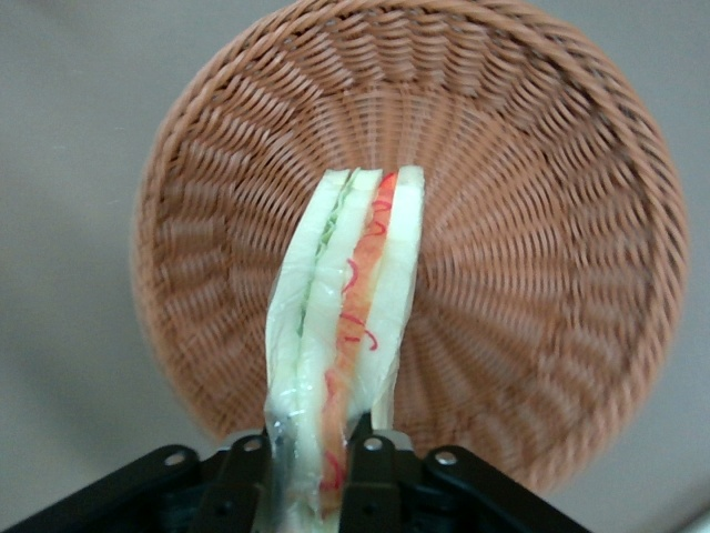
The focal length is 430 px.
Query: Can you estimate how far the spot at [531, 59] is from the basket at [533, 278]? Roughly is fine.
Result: 12cm
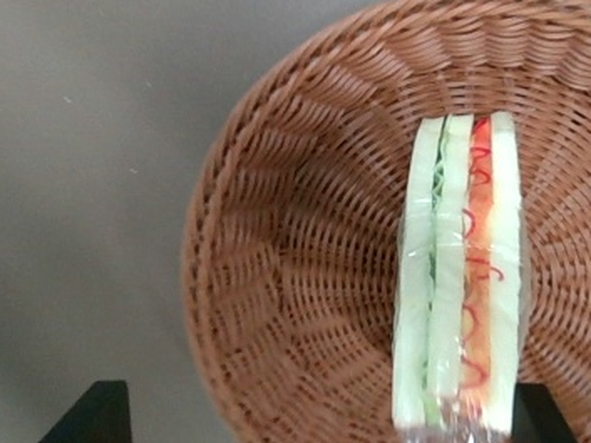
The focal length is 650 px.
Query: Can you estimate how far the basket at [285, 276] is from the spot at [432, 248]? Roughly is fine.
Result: 12cm
